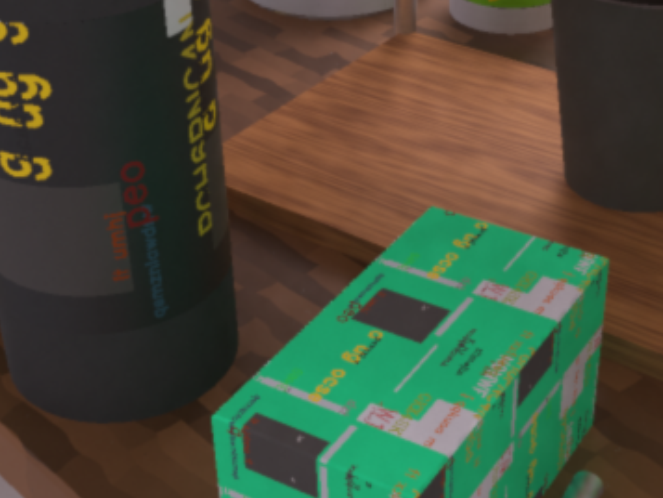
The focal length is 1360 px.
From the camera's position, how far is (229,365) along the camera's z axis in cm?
51.0

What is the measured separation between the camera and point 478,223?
458 millimetres

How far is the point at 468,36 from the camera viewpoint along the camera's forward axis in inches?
29.38

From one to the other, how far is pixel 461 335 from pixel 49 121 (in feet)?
0.47

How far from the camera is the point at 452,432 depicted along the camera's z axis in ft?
1.22

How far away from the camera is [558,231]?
1.842ft

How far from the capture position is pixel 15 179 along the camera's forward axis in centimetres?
43.5

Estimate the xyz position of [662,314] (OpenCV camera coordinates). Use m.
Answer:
(0.124, 0.025, 0.512)

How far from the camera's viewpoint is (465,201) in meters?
0.58

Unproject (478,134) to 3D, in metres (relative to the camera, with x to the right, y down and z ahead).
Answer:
(0.068, -0.053, 0.631)

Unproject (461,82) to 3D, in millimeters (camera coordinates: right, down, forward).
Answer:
(64, -82, 675)

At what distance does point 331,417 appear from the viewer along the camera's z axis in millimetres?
378

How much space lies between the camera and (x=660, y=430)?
476 millimetres
